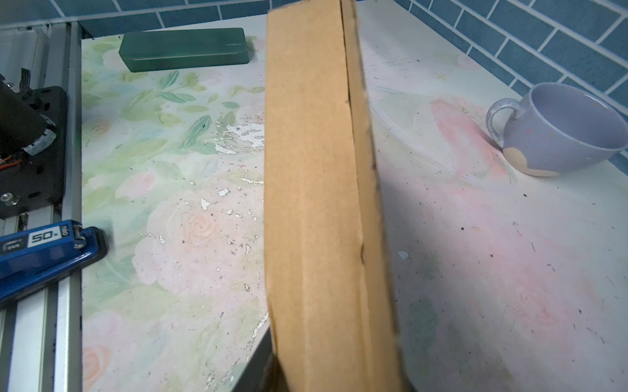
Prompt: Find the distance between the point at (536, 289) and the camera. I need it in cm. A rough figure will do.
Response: The point at (536, 289) sits about 25cm away.

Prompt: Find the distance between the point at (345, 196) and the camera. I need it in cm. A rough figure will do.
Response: The point at (345, 196) sits about 8cm away.

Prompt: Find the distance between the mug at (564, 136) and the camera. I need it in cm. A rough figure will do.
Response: The mug at (564, 136) sits about 25cm away.

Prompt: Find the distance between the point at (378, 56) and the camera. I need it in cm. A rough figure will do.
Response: The point at (378, 56) sits about 46cm away.

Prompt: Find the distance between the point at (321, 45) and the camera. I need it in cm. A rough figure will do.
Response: The point at (321, 45) sits about 10cm away.

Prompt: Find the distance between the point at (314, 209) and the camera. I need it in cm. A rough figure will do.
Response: The point at (314, 209) sits about 8cm away.

